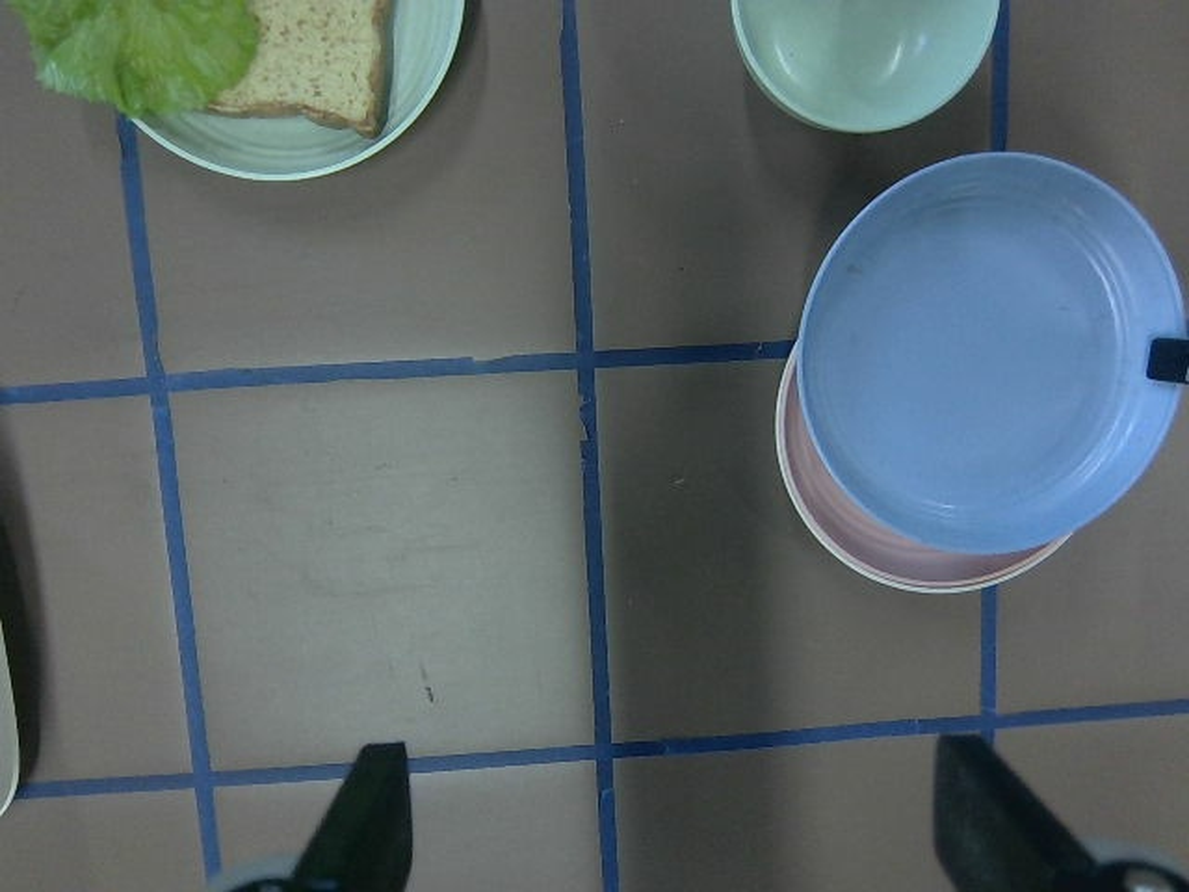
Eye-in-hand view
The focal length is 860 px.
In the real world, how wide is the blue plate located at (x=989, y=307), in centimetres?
roughly 18.9 cm
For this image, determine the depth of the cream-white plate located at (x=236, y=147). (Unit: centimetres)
46.5 cm from the camera.
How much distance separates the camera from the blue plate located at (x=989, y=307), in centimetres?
Approximately 49.6 cm.
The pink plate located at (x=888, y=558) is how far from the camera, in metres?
The camera is 0.507 m from the pink plate located at (x=888, y=558).
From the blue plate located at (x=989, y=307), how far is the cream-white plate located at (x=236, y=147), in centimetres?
Straight line: 42.9 cm.
